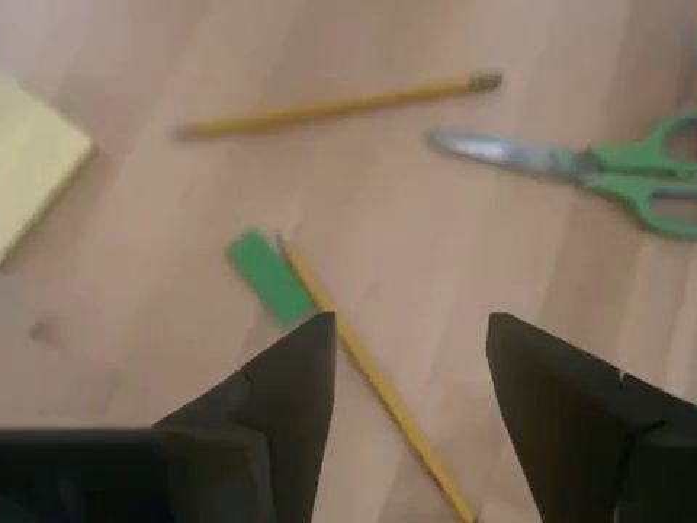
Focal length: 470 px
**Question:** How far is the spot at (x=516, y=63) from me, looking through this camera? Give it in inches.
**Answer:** 10.9 inches

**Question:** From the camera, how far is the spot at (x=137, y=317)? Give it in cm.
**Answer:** 22.6 centimeters

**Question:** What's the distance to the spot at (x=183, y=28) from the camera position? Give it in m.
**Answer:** 0.255 meters

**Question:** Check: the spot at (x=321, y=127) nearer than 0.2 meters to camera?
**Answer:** No

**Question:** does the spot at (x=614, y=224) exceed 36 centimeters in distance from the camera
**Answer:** No

